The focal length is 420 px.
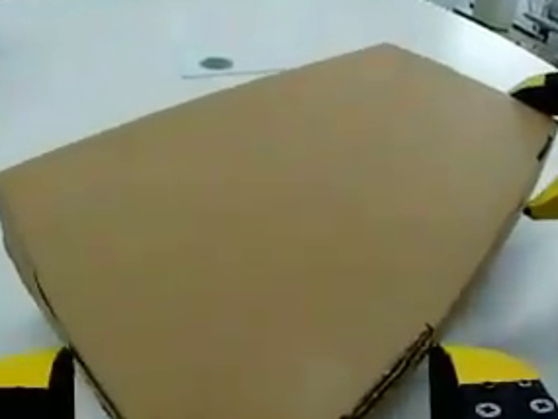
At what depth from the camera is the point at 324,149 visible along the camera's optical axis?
0.165 metres

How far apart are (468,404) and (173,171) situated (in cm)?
11.9

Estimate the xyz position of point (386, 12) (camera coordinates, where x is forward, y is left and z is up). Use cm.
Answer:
(76.3, -22.7, 39.8)

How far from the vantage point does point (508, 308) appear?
23.2cm

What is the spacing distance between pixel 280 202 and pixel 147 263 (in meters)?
0.049

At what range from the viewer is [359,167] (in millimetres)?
158

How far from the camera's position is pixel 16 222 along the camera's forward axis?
0.382 ft

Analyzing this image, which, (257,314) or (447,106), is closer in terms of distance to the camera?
(257,314)

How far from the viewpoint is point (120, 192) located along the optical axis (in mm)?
132

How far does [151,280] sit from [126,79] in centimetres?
37.5

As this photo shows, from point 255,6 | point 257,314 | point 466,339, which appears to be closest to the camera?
point 257,314

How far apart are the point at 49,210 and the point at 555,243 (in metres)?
0.339

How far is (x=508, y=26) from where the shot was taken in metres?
3.956

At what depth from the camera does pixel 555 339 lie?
0.699 feet

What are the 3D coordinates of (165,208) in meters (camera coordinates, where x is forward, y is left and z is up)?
(0.130, 0.036, 0.000)

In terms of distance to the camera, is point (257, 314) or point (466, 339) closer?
point (257, 314)

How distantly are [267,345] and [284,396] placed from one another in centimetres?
1.4

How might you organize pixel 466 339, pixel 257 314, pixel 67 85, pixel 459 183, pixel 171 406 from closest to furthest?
1. pixel 171 406
2. pixel 257 314
3. pixel 459 183
4. pixel 466 339
5. pixel 67 85

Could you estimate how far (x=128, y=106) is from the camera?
373 millimetres

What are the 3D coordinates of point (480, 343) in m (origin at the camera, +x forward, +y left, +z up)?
(0.212, -0.117, -0.080)

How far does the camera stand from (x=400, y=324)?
0.352 ft

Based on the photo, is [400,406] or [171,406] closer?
[171,406]

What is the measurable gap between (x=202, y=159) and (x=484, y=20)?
4.977m
